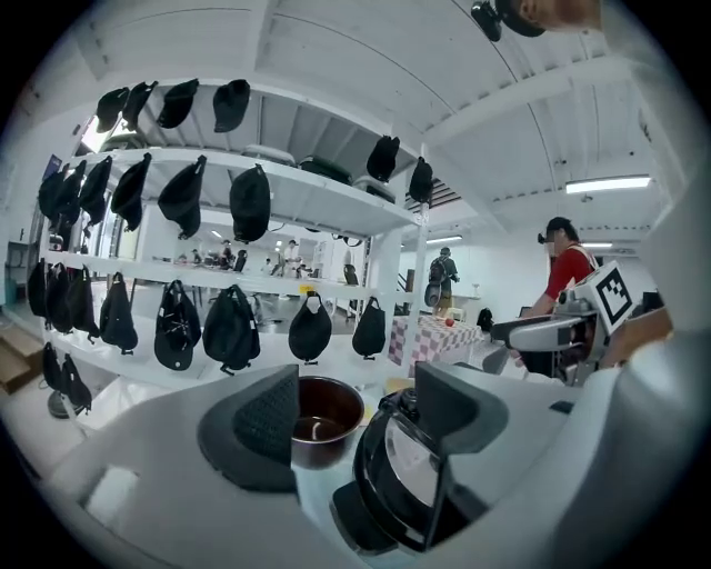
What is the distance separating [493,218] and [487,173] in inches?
44.61

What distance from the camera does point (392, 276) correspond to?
1.355 meters

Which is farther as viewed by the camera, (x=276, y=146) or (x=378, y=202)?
(x=276, y=146)

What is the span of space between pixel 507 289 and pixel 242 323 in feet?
14.806

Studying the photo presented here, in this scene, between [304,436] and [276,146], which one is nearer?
[304,436]

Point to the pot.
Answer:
(322,417)

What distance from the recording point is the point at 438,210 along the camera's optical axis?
12.022 feet

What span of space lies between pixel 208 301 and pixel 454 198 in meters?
5.579

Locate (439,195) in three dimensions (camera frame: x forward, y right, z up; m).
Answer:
(3.447, 1.913, 2.055)

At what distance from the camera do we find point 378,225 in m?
1.020

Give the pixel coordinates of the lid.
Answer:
(407, 478)

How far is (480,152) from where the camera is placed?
1.563 m

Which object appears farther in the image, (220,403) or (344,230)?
(344,230)

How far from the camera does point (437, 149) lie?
5.563 feet

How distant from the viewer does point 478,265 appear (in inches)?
142.45

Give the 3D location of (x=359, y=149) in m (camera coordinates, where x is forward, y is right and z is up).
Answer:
(0.865, 0.011, 0.812)

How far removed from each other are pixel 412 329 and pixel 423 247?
0.456 meters

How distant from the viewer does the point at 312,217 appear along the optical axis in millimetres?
1034

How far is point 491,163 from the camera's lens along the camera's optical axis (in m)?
1.668
